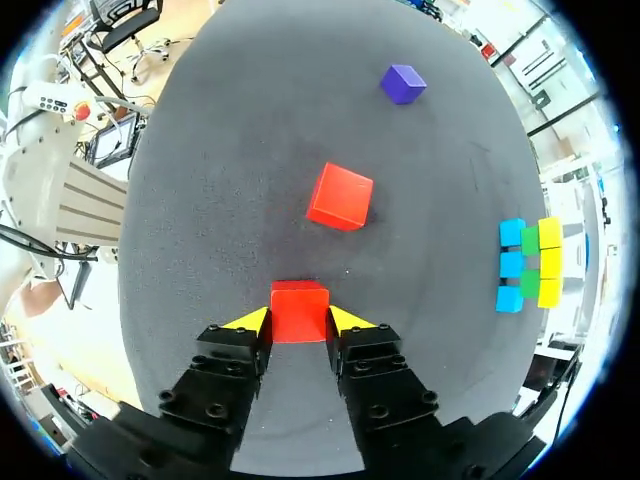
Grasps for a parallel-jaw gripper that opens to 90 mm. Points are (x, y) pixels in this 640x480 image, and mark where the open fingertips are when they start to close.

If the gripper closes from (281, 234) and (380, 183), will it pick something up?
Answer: Yes

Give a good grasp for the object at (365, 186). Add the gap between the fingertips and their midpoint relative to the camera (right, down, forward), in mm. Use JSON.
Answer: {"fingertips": [[294, 190], [370, 217]], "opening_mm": 53, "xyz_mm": [17, -19, 134]}

